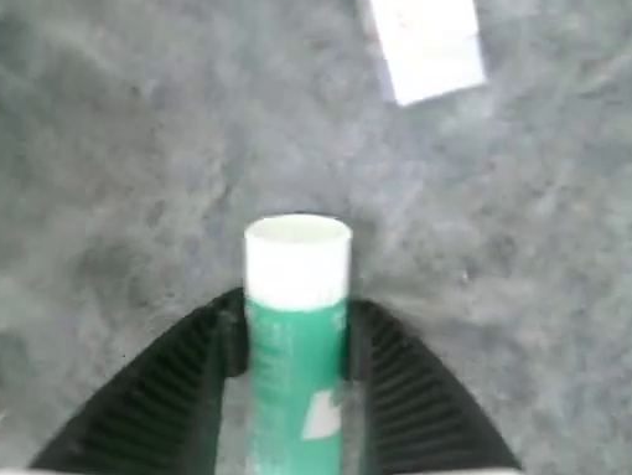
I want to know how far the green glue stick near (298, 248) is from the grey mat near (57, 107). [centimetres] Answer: Just about 5.4 centimetres.
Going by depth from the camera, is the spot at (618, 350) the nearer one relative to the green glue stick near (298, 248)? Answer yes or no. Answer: no
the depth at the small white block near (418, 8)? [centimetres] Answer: Estimated at 10.4 centimetres.
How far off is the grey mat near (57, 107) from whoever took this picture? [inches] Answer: About 4.2 inches.
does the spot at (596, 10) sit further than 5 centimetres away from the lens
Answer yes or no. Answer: yes
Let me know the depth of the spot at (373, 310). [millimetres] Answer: That's 120 millimetres.
